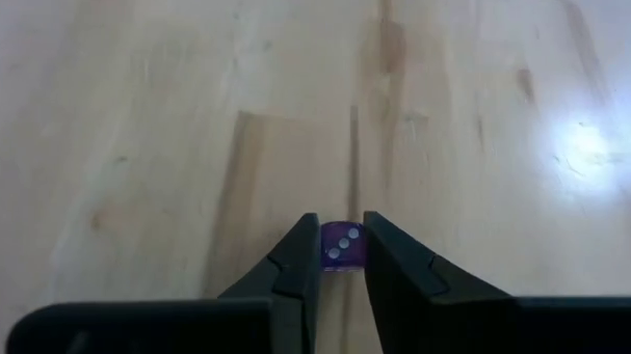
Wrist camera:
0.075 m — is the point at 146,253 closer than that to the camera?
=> no
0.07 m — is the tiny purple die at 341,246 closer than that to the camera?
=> no
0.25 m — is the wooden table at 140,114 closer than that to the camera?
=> yes
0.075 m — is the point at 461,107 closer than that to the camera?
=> no
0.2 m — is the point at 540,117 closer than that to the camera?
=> yes
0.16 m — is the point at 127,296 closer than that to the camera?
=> yes
